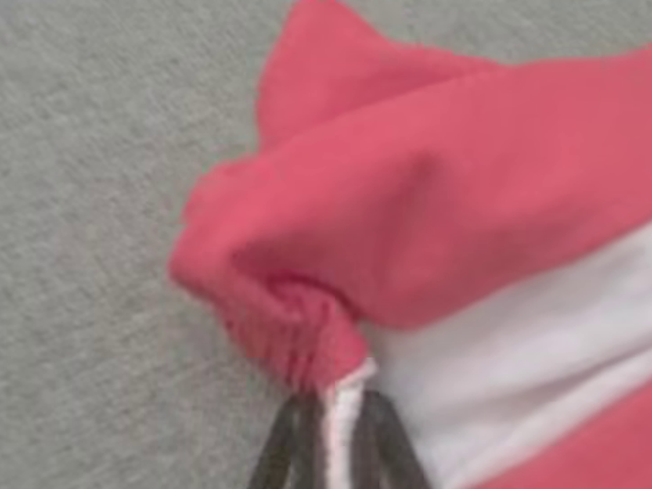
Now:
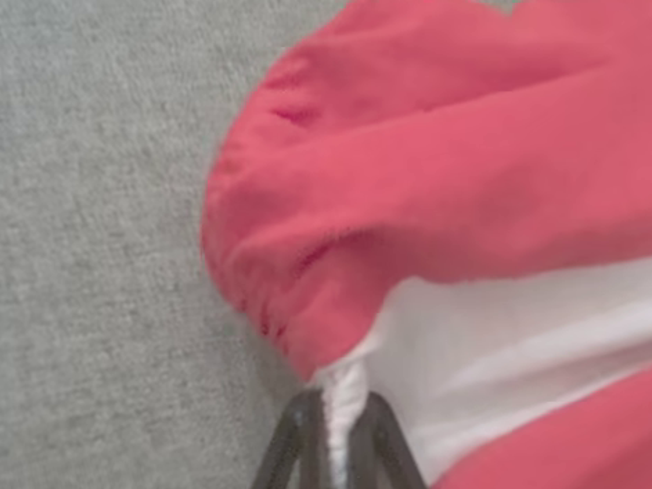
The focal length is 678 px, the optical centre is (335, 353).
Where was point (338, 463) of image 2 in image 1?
moved
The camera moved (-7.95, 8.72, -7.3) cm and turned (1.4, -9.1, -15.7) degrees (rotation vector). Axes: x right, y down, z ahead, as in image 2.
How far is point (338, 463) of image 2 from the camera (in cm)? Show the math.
Same point in image 1: it moved, so can't triangulate
Depth by eye: about 8.8 cm
